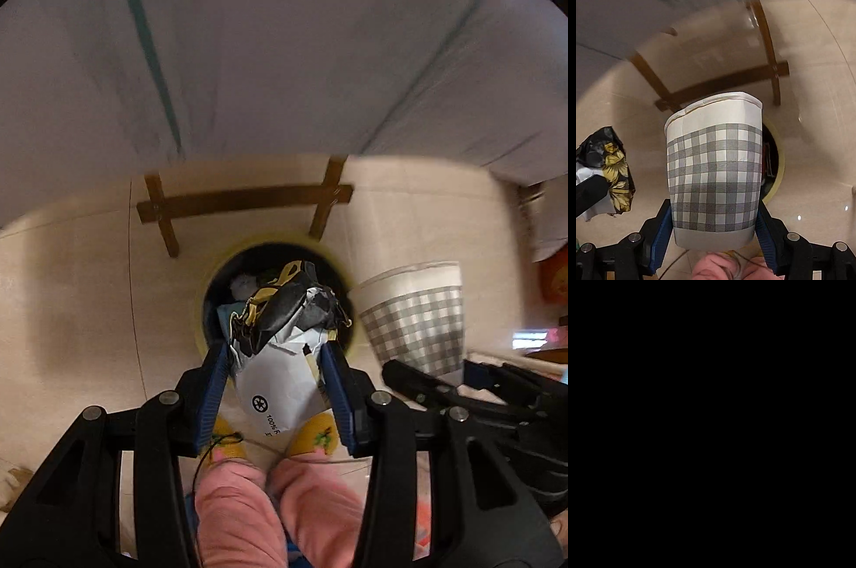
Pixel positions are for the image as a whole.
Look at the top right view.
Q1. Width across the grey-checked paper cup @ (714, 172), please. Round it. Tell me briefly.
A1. In reality, the grey-checked paper cup @ (714, 172) is 0.06 metres wide.

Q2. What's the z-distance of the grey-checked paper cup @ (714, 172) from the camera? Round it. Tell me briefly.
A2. The camera sees the grey-checked paper cup @ (714, 172) at a depth of 0.09 metres.

